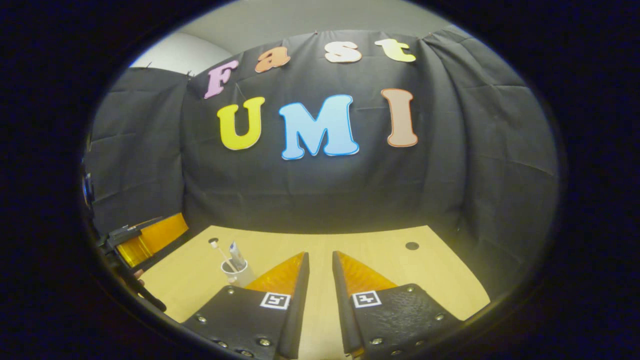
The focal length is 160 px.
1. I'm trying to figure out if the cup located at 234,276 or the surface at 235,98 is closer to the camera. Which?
The cup located at 234,276.
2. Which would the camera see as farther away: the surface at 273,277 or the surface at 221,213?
The surface at 221,213.
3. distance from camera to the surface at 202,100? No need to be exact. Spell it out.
Seven hundred millimetres.
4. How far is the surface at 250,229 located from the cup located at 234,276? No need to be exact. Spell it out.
Five hundred ninety millimetres.
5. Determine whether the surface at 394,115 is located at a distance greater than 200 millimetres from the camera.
Yep.
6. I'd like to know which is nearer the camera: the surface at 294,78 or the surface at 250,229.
The surface at 294,78.
